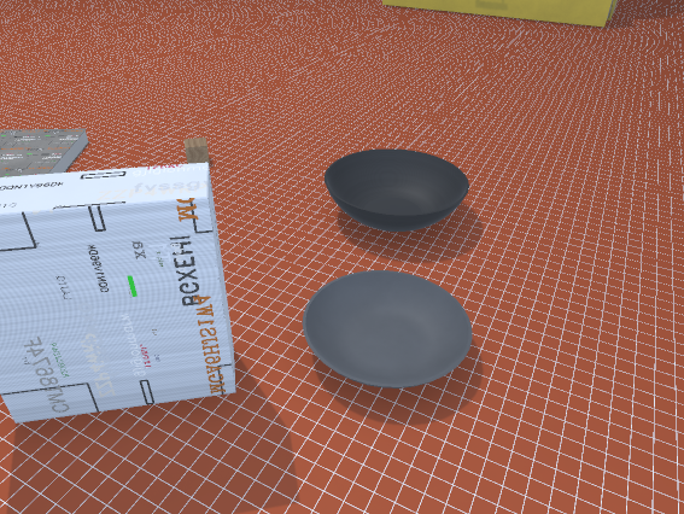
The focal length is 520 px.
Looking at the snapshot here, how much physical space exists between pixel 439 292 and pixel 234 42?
120.3 cm

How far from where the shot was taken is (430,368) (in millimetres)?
477

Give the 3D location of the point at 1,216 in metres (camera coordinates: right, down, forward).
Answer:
(-0.215, -0.025, 0.324)

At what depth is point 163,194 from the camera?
13.63 inches

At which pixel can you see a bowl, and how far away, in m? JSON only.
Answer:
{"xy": [387, 328], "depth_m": 0.525}

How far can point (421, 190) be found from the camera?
743 mm

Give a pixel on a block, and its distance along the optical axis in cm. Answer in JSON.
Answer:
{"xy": [197, 150], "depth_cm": 80.5}

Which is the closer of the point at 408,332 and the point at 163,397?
the point at 163,397

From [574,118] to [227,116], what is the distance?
2.211 ft

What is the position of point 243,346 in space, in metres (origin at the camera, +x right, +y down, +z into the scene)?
(-0.096, 0.087, 0.506)

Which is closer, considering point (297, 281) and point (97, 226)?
point (97, 226)

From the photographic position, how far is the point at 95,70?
1.23 metres

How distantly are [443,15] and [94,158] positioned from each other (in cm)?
141.8

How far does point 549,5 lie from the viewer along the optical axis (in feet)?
5.55

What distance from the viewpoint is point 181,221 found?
0.35 m

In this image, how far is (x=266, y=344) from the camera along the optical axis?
1.670 feet

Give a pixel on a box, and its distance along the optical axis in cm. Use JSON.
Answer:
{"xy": [91, 287], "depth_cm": 36.7}

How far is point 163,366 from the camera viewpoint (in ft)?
1.39

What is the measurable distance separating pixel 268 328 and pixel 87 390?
17.3 cm
